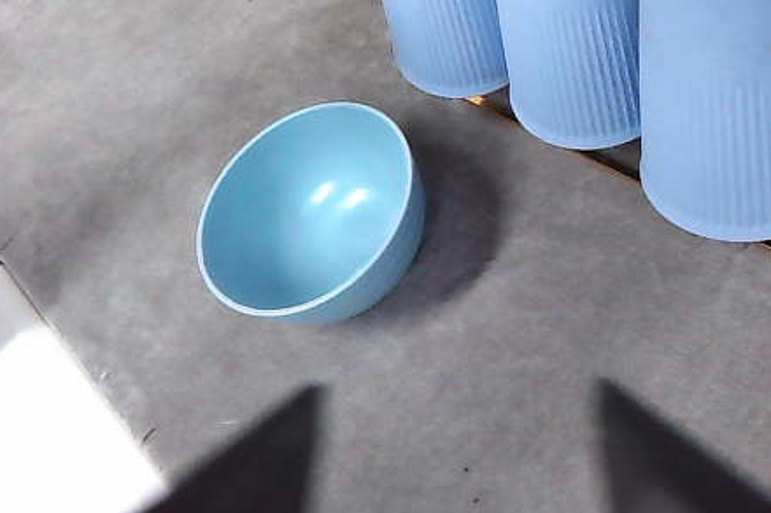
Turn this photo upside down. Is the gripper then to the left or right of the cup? Right
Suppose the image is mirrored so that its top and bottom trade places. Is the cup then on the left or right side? Right
